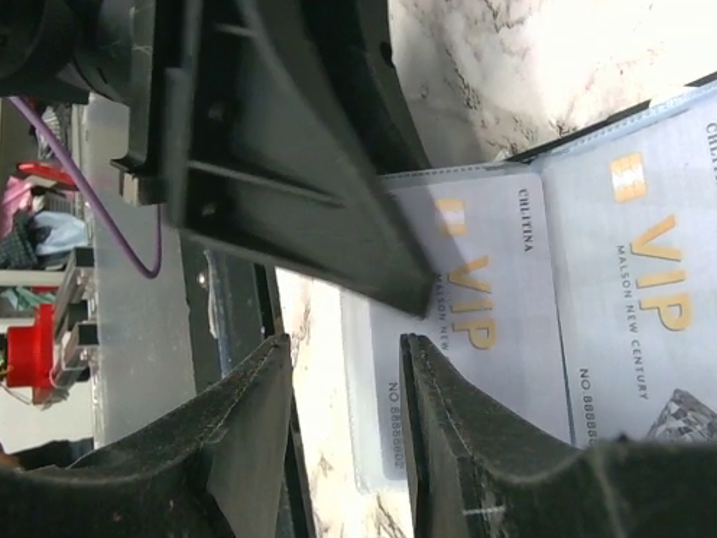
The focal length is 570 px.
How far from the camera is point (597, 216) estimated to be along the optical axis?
0.150 metres

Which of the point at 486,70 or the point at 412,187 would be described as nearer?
the point at 412,187

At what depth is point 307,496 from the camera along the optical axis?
0.981ft

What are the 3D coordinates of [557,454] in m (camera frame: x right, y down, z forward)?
(0.025, 0.023, 0.071)

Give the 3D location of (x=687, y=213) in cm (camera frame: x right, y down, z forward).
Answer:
(7.7, -1.3, 13.0)

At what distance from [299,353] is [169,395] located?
246 mm

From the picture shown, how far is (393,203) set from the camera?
5.98 inches

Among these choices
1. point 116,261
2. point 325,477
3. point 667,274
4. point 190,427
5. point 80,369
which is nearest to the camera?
point 190,427

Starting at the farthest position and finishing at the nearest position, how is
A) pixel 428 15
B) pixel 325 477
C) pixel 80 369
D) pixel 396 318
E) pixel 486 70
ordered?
pixel 80 369 > pixel 325 477 > pixel 428 15 > pixel 486 70 > pixel 396 318

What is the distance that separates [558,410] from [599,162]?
0.069 m

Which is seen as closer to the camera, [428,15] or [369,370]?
[369,370]

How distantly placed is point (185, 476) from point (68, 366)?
3.006 ft

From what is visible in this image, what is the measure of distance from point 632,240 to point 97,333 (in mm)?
785

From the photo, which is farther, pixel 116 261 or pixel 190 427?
pixel 116 261

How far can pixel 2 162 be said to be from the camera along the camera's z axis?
2.066 metres

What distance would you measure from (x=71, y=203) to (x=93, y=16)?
2133 mm

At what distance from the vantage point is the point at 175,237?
496 mm

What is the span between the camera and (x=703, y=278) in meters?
0.126

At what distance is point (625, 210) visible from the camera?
0.143m

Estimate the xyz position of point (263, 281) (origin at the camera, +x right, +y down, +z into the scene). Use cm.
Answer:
(-5.9, 0.8, 35.5)

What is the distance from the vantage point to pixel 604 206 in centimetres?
14.8

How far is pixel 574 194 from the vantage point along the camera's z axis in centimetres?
15.7
